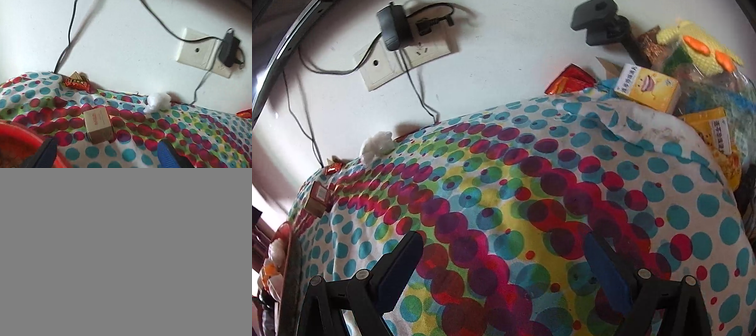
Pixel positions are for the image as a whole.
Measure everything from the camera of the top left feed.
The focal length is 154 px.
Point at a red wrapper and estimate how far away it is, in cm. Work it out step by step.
Location: (77, 81)
Endpoints: (64, 81), (90, 87)
Size in the image = √((90 − 64)² + (87 − 81)²) = 27 px
Actual size ≈ 7.0 cm
Depth = focal length × actual size / size in the image = 154 × 7.0 / 27 = 39.9 cm
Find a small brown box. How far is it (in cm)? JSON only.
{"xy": [98, 125], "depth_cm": 24.7}
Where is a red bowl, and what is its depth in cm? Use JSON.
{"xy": [67, 166], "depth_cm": 19.0}
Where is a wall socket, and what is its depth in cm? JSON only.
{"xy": [196, 52], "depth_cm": 30.6}
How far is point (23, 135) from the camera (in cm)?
22.8
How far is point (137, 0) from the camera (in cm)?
26.9
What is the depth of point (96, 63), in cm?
37.4
